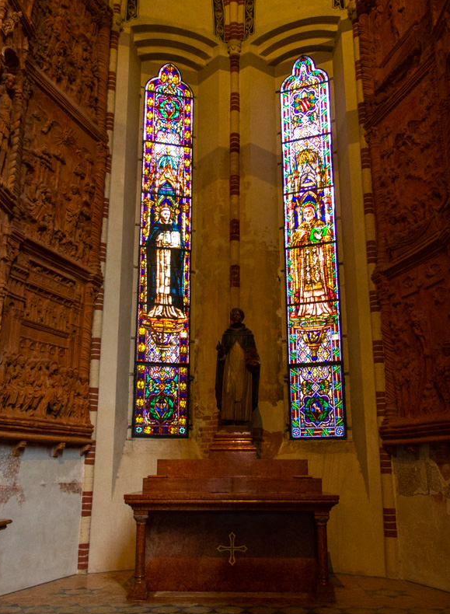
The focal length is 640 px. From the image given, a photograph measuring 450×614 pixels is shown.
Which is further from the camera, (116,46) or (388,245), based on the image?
(116,46)

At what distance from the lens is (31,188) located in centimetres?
853

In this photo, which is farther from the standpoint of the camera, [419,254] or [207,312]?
[207,312]

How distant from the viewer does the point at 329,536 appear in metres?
9.02

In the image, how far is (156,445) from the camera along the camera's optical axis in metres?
9.82

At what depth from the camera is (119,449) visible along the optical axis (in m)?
9.46

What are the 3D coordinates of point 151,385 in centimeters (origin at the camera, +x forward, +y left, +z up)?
(1018, 118, -124)

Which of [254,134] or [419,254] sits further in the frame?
[254,134]

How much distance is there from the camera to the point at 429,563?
7875 millimetres

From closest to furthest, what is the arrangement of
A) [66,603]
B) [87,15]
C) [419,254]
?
[66,603] → [419,254] → [87,15]

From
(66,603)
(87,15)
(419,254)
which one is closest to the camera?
(66,603)

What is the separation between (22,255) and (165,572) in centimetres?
422

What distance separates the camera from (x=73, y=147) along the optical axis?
9.56 metres

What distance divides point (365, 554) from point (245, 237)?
5.22 meters

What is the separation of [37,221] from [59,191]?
2.69 feet

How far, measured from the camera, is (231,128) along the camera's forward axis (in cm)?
1123

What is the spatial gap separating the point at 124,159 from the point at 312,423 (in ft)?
17.1

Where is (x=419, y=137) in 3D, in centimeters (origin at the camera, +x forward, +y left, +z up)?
(887, -273, 239)

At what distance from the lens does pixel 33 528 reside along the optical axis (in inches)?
312

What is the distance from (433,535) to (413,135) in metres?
5.36

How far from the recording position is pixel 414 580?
811 centimetres

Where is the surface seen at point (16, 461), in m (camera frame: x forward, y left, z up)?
(7.70, 2.50, -1.85)

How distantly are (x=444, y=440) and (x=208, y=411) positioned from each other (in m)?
3.73
